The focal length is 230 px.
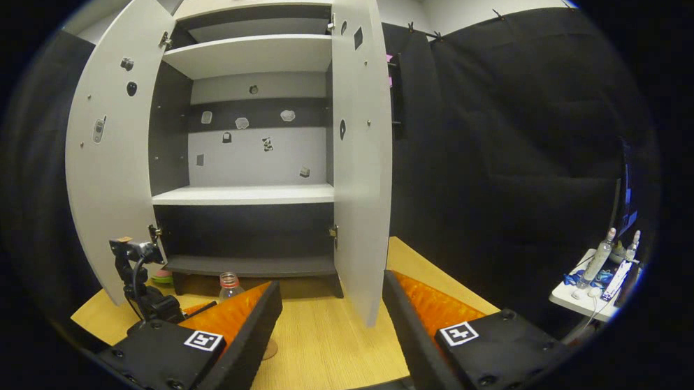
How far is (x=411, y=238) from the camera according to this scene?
108.4 centimetres

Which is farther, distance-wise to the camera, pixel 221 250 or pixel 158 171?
pixel 221 250

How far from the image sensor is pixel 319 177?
2.520 feet

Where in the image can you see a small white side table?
(567,296)

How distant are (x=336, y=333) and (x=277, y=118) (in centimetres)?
74.5

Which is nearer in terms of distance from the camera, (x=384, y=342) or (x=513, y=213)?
(x=384, y=342)

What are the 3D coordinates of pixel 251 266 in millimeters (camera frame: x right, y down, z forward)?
(-249, 219, 525)

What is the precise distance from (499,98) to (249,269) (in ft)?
4.124

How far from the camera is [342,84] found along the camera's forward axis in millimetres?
372

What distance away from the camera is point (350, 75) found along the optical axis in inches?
12.66

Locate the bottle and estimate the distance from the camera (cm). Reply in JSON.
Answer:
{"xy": [228, 285], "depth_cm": 30.5}

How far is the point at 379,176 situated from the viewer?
0.247 meters

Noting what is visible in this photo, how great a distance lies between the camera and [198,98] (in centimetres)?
58.8

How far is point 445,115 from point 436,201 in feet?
1.620

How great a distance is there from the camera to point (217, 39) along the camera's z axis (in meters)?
0.482

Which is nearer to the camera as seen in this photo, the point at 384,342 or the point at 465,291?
the point at 384,342

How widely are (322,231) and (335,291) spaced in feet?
0.892

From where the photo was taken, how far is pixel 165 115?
42.6 centimetres

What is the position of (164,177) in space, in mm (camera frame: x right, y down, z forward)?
(-510, -50, 471)
